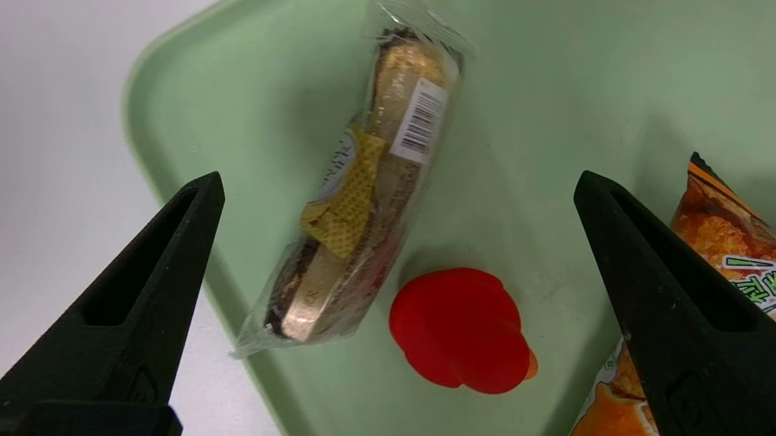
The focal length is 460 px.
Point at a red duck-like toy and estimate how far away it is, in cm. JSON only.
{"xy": [461, 331], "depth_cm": 15.8}
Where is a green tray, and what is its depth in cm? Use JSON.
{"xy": [572, 54], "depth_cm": 17.8}
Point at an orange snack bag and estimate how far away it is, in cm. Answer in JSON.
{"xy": [736, 246], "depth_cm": 13.3}
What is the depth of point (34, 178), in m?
0.196
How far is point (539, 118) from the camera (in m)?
0.180
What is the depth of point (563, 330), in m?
0.186
